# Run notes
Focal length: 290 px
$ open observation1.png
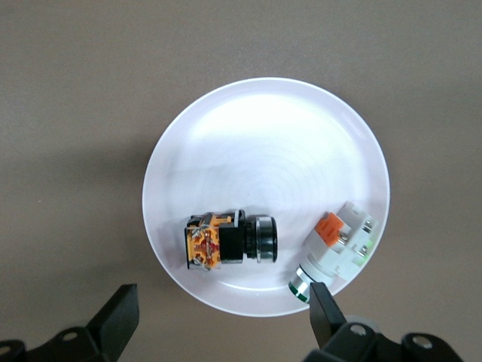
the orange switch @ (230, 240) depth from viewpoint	208 mm
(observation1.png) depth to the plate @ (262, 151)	225 mm
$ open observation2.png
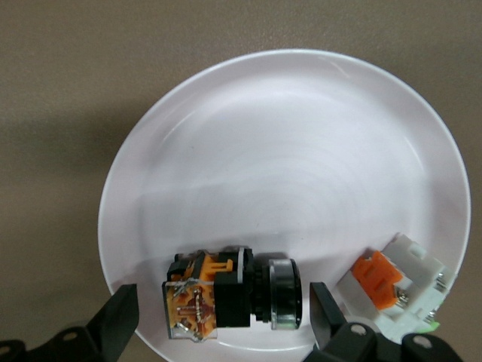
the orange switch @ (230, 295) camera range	138 mm
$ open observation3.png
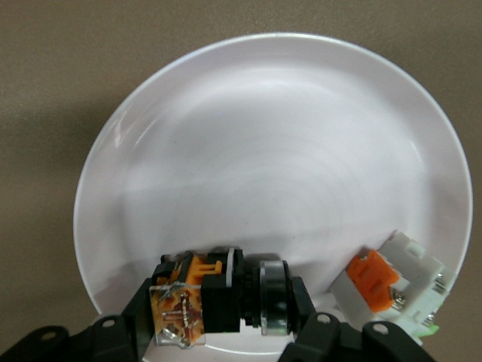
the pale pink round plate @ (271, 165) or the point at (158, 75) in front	the point at (158, 75)
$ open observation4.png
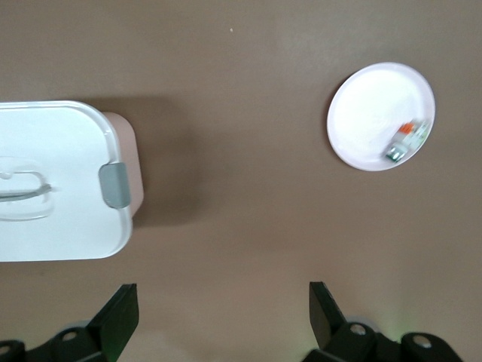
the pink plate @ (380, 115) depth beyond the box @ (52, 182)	104 mm
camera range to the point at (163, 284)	644 mm
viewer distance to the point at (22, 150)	403 mm
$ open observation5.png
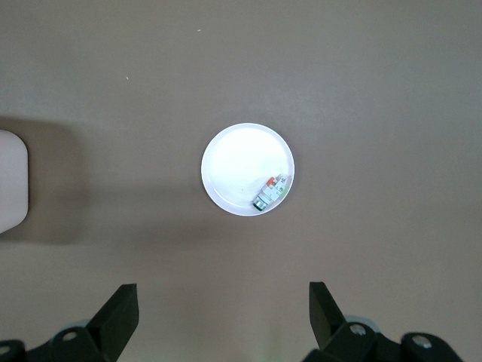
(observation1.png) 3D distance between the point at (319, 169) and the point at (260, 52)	99 mm
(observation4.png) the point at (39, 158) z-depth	406 mm
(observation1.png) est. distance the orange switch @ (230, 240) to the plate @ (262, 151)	72 mm
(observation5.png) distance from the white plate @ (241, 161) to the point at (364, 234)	301 mm
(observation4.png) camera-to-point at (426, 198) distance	565 mm
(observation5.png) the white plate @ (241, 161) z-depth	591 mm
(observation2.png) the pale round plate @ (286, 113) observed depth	143 mm
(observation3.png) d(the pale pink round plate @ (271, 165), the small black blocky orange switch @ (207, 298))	68 mm
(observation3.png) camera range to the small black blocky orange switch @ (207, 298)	128 mm
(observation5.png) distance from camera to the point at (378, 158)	592 mm
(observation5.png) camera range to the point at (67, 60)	564 mm
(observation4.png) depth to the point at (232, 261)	620 mm
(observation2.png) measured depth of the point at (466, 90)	147 mm
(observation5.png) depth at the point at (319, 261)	622 mm
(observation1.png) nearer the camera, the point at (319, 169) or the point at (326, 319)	the point at (326, 319)
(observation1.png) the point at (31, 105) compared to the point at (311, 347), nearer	the point at (31, 105)
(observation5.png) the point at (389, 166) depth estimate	595 mm
